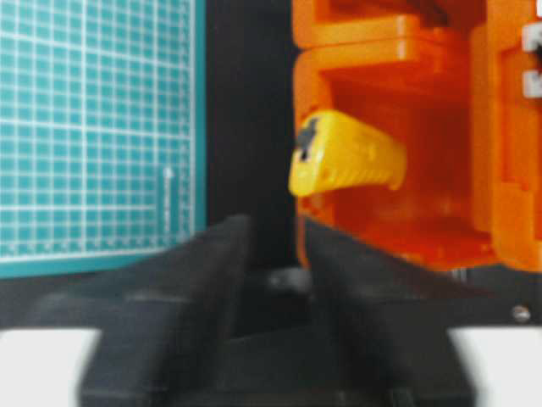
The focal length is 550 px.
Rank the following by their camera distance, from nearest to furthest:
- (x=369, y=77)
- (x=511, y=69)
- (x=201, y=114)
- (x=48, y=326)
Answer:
(x=48, y=326) < (x=511, y=69) < (x=369, y=77) < (x=201, y=114)

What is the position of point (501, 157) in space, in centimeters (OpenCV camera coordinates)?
(8.0, -1.9, 18.9)

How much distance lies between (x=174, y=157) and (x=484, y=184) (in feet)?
0.646

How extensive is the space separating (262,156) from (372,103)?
101mm

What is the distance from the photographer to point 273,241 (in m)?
0.388

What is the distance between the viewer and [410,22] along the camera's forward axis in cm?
22.7

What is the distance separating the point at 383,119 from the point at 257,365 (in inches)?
7.20

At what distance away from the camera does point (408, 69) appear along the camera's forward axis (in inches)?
9.53

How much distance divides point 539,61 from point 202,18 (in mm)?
228

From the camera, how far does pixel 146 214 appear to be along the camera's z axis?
330mm

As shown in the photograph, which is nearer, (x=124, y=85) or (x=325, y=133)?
(x=325, y=133)

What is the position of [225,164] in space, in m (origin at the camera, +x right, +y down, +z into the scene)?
(-0.028, -0.031, 0.365)

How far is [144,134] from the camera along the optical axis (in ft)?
1.074

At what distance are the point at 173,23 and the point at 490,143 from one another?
0.215 m

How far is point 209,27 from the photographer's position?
0.352 m

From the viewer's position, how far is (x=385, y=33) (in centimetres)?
22.9

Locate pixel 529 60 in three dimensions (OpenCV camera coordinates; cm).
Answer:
(8.4, -4.9, 17.7)

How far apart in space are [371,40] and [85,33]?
161mm

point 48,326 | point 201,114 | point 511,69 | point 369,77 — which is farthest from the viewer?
point 201,114

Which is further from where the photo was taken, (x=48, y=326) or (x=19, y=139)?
(x=19, y=139)

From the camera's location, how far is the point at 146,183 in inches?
12.99

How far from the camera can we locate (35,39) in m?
0.285

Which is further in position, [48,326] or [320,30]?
[320,30]
